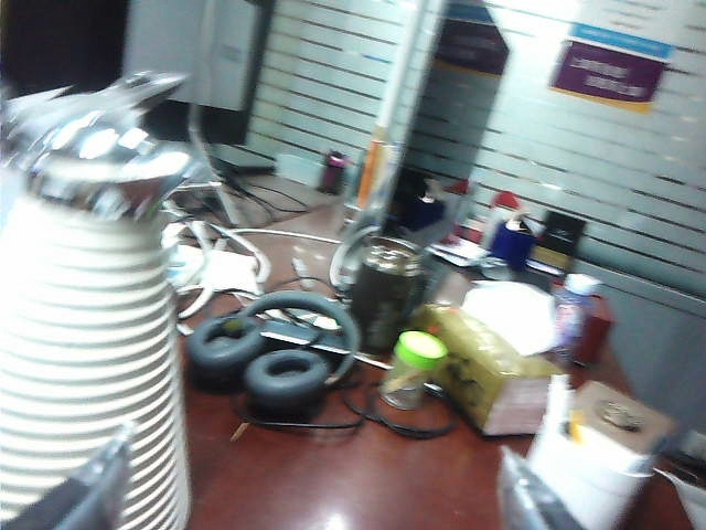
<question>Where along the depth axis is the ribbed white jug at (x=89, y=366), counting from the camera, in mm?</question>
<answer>266</answer>
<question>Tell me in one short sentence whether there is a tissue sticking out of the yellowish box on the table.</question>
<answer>Yes, a white tissue is sticking out of the box.</answer>
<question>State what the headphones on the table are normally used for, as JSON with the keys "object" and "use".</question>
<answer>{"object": "headphones", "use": "listening to audio"}</answer>
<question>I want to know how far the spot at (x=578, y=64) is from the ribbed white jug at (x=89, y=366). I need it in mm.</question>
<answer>1634</answer>
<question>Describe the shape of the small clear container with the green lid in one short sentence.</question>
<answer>It is a short cylinder.</answer>
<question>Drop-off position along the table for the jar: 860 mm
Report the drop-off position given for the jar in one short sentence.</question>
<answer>The drop-off position given for the jar is 860 mm.</answer>
